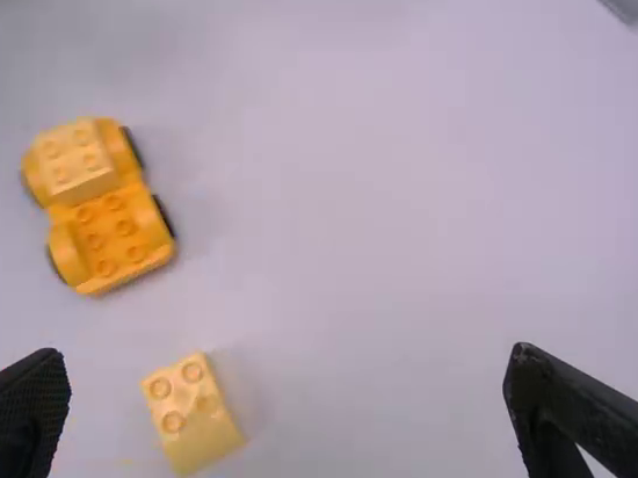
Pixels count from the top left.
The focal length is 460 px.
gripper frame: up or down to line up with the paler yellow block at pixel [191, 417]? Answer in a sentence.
In the gripper frame, the vertical direction toward the paler yellow block at pixel [191, 417] is down.
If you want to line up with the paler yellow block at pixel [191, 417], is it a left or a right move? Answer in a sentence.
Compared with the jaws, the paler yellow block at pixel [191, 417] is off to the left.
